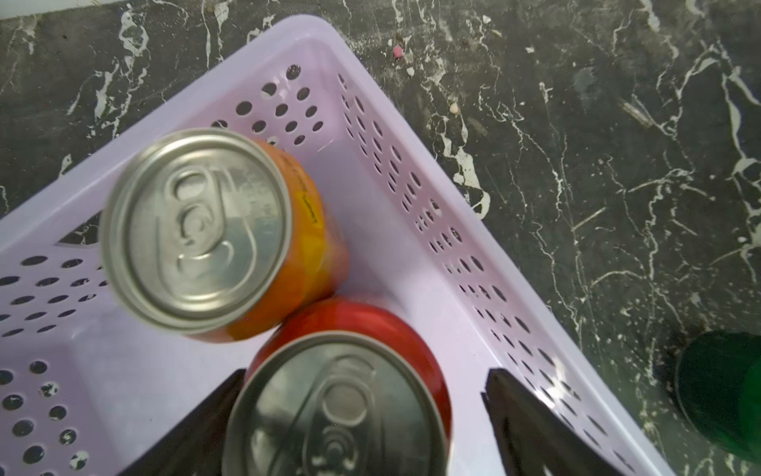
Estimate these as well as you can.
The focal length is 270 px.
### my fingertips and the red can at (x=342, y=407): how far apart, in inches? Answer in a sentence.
From the fingertips, the distance to the red can at (x=342, y=407) comes to 1.3 inches.

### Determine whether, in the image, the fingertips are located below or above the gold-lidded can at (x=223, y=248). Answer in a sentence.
The fingertips appear below the gold-lidded can at (x=223, y=248) in the image.

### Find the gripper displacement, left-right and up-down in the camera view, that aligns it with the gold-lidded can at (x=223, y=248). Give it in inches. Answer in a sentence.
Getting the TCP in line with the gold-lidded can at (x=223, y=248) takes 1.7 inches to the left and 2.0 inches up.

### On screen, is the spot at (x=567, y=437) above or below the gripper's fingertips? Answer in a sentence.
In the image, the spot at (x=567, y=437) is below the gripper's fingertips.

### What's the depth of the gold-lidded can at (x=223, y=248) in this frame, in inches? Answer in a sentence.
The camera depth at the gold-lidded can at (x=223, y=248) is 3.0 inches.

